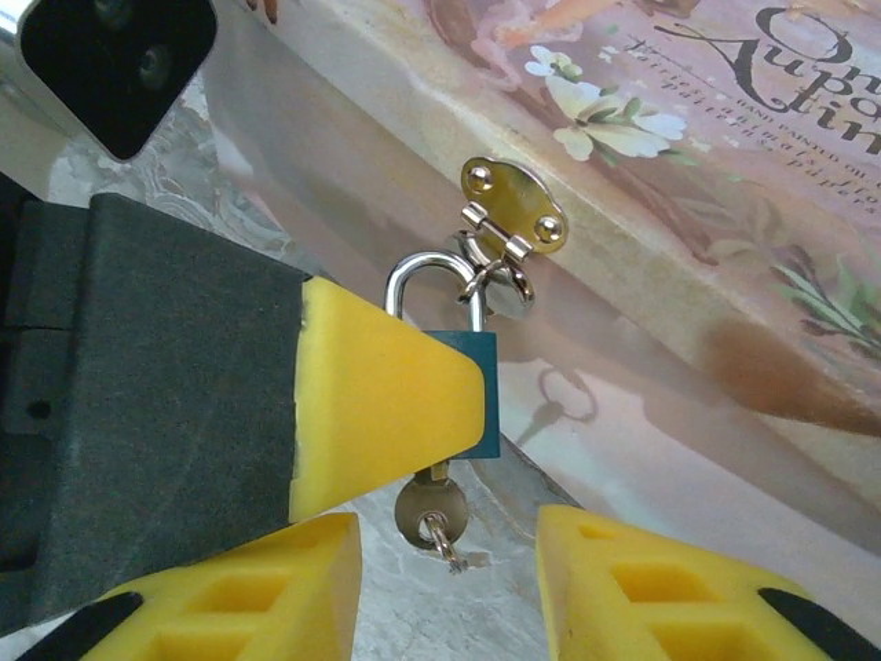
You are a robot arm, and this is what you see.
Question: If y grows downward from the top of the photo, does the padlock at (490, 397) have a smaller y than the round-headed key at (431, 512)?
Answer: yes

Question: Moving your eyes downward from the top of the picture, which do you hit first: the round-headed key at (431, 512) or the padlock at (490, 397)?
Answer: the padlock

